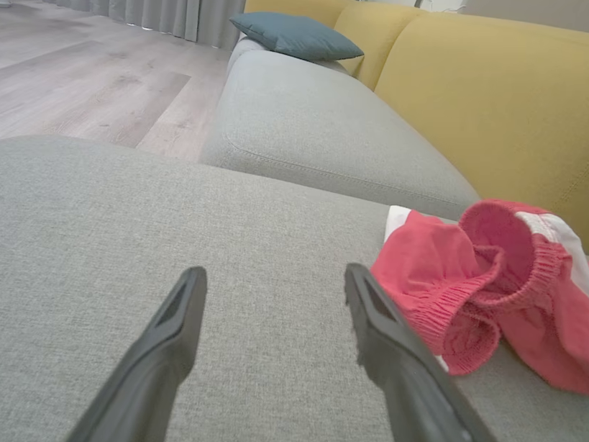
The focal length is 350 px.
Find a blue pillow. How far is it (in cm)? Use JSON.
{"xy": [297, 37], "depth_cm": 150.3}
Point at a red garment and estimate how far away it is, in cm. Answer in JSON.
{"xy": [482, 279], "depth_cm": 21.2}
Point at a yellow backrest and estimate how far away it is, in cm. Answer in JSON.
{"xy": [578, 119], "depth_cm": 58.2}
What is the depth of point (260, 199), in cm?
36.8
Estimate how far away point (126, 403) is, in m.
0.064
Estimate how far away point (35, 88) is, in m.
1.422
